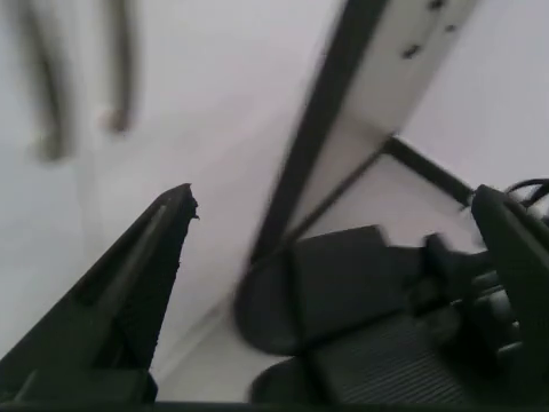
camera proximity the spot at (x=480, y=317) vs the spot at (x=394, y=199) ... The spot at (x=480, y=317)
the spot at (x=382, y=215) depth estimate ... 123.9 cm
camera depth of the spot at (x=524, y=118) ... 116.0 cm
